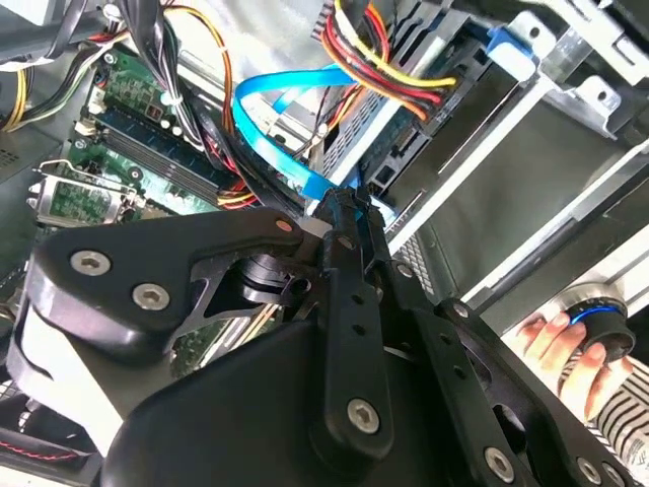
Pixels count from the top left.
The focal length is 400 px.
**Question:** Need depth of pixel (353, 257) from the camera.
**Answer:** It's 11.2 cm away.

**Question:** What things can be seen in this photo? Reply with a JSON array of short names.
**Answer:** ["black robotic gripper", "green circuit board", "flat cable", "bundled wires", "metal computer case", "human hand", "round black device", "striped fabric"]

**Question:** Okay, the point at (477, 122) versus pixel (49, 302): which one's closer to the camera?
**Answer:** Pixel (49, 302).

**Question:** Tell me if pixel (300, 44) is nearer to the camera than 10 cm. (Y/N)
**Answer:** N.

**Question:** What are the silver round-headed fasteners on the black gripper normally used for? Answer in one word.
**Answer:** Fastening

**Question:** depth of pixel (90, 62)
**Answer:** Depth: 26.3 cm.

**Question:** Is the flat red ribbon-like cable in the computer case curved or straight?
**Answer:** The flat ribbon-like cable is blue, not red, and it is curved.

